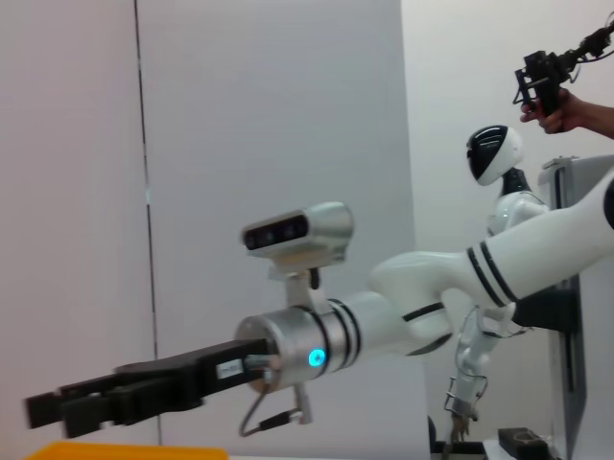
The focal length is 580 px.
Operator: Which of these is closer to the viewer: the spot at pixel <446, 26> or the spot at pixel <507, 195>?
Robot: spot at pixel <507, 195>
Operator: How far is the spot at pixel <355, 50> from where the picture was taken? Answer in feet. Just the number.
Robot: 2.8
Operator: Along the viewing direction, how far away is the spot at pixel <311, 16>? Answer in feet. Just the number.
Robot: 2.8
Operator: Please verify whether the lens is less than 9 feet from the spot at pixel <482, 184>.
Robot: Yes.
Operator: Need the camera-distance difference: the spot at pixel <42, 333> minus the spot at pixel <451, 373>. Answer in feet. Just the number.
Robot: -6.3
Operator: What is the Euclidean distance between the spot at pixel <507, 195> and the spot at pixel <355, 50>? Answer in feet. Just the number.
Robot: 4.3
